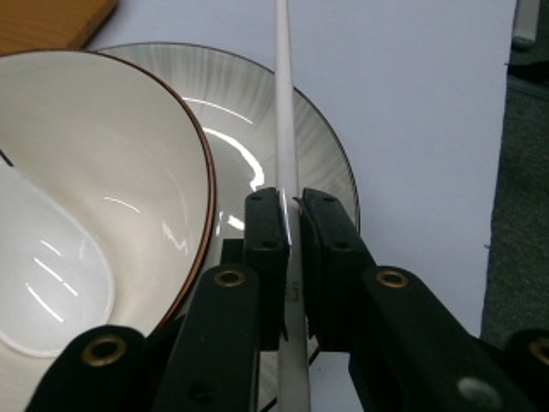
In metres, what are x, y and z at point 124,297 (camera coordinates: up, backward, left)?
(-0.035, -0.138, 0.057)

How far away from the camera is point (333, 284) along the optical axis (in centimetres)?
7.8

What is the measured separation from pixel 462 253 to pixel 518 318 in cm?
78.4

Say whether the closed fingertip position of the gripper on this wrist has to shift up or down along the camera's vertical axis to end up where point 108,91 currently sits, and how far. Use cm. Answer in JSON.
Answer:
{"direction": "up", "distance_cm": 4.4}

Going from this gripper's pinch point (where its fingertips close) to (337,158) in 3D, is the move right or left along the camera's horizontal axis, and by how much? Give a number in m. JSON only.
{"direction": "right", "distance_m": 0.023}

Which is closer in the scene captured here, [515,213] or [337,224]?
[337,224]

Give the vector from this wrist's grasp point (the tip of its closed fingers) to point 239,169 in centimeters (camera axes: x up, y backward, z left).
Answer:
(2.4, -6.2, 2.0)

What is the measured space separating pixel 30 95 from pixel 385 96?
174mm

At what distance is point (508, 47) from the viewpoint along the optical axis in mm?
236

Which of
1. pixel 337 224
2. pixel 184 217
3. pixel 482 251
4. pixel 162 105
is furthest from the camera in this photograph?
pixel 482 251

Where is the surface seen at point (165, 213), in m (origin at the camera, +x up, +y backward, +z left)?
(-0.003, -0.141, 0.042)

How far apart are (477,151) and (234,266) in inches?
6.89

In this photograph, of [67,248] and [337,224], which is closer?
[337,224]

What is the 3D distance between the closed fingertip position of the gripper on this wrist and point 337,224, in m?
0.027

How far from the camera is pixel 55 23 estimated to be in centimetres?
22.5

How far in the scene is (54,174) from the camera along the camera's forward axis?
131 millimetres

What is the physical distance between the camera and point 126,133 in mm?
128

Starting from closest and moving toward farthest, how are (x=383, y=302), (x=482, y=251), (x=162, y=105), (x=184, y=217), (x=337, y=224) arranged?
(x=383, y=302) → (x=337, y=224) → (x=162, y=105) → (x=184, y=217) → (x=482, y=251)

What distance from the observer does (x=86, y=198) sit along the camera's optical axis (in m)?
0.138

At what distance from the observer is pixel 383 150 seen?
0.198m

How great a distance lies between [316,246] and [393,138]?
13.7cm

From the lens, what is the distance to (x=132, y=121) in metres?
0.124

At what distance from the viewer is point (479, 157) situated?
199 millimetres

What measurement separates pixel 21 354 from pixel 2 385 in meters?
0.010

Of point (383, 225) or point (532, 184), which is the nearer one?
point (383, 225)

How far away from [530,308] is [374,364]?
928 mm

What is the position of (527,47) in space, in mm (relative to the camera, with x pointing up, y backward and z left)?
(476, -1146, -756)
